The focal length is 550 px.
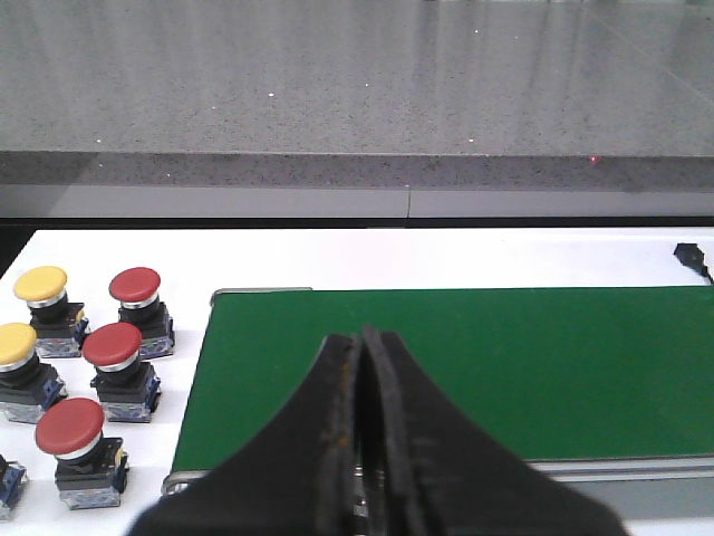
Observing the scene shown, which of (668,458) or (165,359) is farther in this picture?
(165,359)

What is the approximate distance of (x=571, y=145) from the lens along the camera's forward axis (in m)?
0.588

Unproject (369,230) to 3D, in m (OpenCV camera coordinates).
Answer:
(0.013, -0.017, 0.622)

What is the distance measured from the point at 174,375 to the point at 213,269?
135mm

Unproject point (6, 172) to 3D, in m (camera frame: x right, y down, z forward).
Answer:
(-0.363, -0.075, 0.573)

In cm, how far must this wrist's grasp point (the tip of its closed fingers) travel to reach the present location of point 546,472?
25.8

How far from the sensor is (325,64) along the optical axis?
77.4 centimetres

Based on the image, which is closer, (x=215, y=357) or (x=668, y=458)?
(x=668, y=458)

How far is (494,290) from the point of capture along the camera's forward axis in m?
0.442

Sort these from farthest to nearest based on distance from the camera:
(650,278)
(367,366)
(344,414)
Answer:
(650,278), (367,366), (344,414)

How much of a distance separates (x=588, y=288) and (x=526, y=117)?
0.270m

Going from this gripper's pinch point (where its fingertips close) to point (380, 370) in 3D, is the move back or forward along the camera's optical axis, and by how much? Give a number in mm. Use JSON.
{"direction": "back", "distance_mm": 23}

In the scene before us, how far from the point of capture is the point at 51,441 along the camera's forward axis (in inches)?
12.71

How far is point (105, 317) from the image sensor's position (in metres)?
0.506

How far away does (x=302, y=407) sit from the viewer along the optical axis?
0.264 feet

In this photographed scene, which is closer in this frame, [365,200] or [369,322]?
[369,322]

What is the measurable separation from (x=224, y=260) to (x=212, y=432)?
26.2cm

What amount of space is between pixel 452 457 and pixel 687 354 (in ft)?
1.297

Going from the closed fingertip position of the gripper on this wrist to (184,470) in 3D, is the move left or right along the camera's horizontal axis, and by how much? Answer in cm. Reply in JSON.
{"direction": "left", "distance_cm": 9.8}

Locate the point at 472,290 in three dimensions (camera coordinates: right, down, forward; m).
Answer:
(0.092, 0.037, 0.441)

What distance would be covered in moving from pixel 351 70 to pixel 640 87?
379 mm

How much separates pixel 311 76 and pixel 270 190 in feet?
0.721

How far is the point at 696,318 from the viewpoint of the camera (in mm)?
420

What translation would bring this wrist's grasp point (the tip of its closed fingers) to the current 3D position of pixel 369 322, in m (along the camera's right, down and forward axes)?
(0.009, 0.025, 0.296)

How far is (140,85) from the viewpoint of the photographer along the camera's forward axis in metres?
0.697

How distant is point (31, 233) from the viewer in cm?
61.6

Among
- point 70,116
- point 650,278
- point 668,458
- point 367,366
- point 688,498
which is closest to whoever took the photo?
point 367,366
